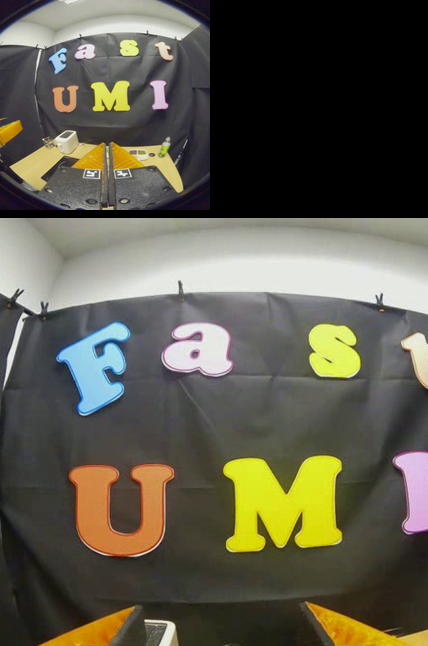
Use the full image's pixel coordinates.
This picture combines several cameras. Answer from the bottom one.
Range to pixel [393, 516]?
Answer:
75.1 centimeters.
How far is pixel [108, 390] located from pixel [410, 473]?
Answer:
They're about 95.7 centimeters apart.
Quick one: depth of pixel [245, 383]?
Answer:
That's 89.7 centimeters.
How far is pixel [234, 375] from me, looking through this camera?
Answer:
Pixel [234, 375] sits about 90.6 centimeters away.
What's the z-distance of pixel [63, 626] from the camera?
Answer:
The depth is 67.3 centimeters.
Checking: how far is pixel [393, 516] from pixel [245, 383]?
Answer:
Best guess: 62.2 centimeters.
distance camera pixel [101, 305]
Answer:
Maybe 101.6 centimeters.
